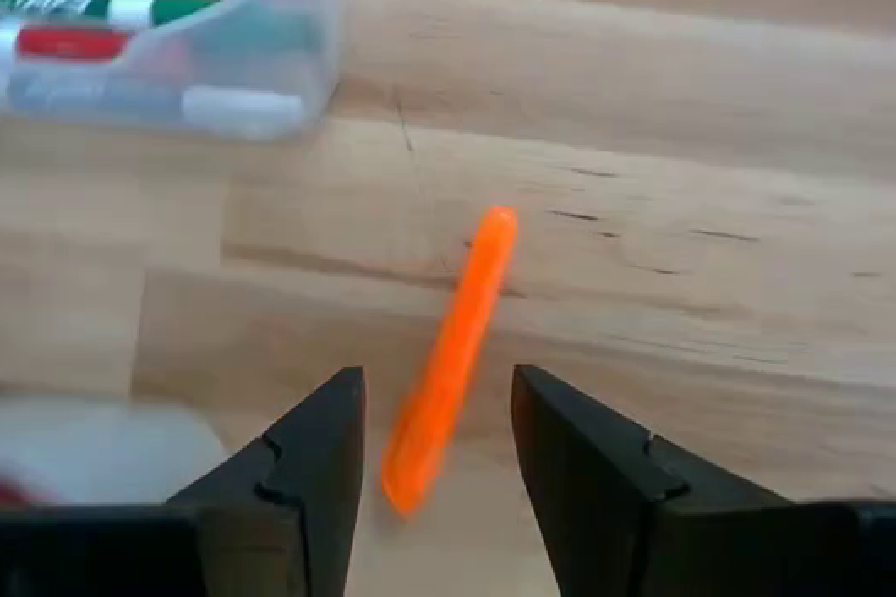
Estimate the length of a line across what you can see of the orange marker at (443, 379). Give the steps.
Physical span ≈ 9.7 cm
Edges: (392, 509), (512, 209)
Apparent span = √((512 - 392)² + (509 - 209)²) = 323 px
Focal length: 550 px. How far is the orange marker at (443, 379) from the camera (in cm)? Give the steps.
Depth = focal length × physical span / apparent span = 550 × 9.7 / 323 = 16.5 cm
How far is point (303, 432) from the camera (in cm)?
7.6
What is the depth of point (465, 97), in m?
0.17
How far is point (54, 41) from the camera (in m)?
0.16
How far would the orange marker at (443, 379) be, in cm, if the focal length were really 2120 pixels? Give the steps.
Depth = focal length × physical span / apparent span = 2120 × 9.7 / 323 = 63.7 cm
